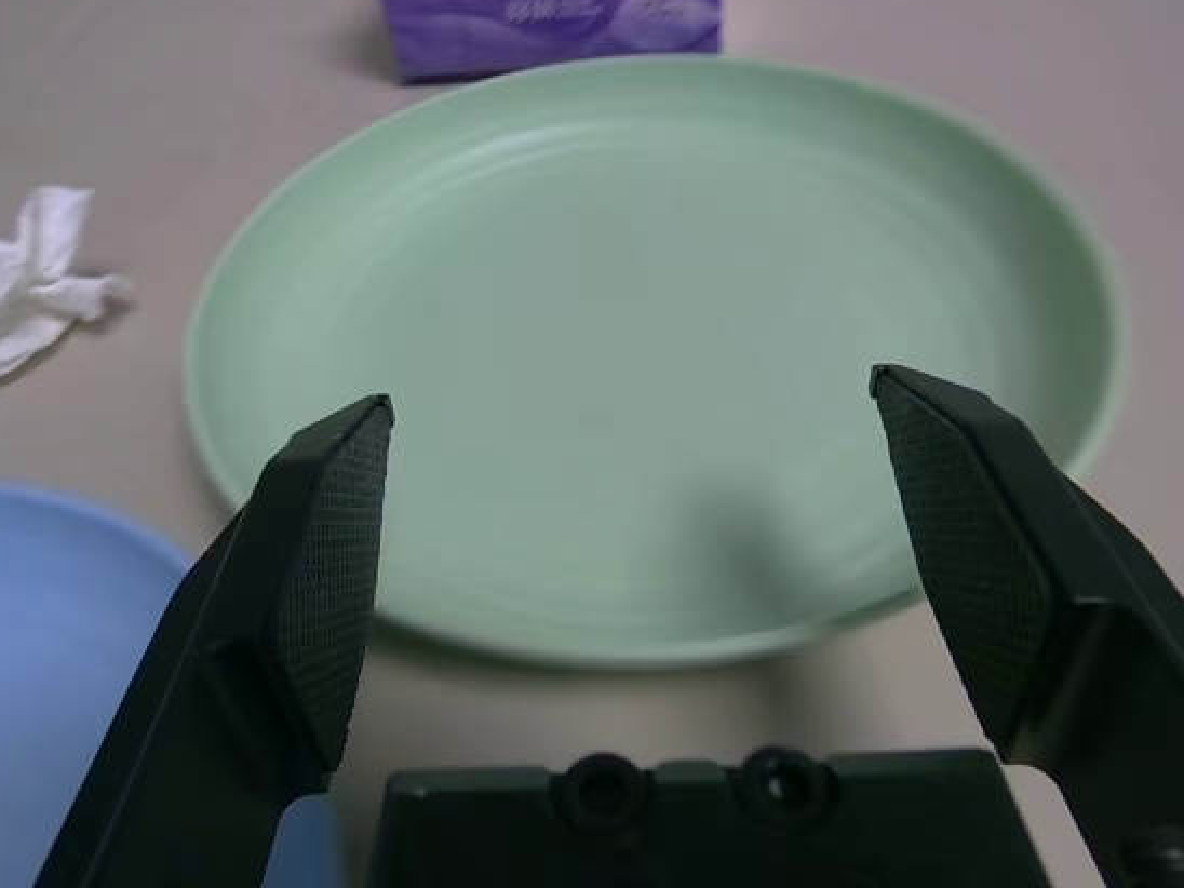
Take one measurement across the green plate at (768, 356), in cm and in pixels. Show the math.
Real size: about 19.4 cm
Endpoints: (183, 386), (1126, 339)
Size in pixels = sqrt((1126 - 183)^2 + (386 - 339)^2) = 944 px
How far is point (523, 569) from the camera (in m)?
0.165
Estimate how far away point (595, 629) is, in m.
0.159
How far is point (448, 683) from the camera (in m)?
0.153
